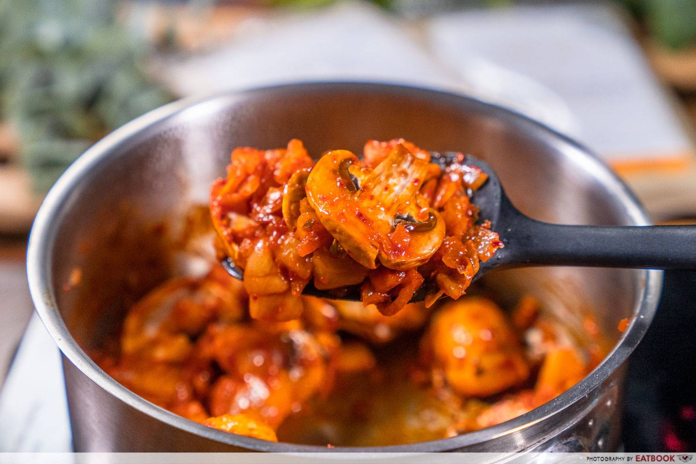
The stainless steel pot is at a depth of 0.396 metres.
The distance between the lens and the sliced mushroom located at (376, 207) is 0.310 metres.
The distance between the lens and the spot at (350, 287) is 0.324 metres.
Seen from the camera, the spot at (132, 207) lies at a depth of 0.381 metres.
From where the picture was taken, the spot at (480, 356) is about 0.406 metres away.
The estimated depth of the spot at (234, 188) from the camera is 0.340 metres.
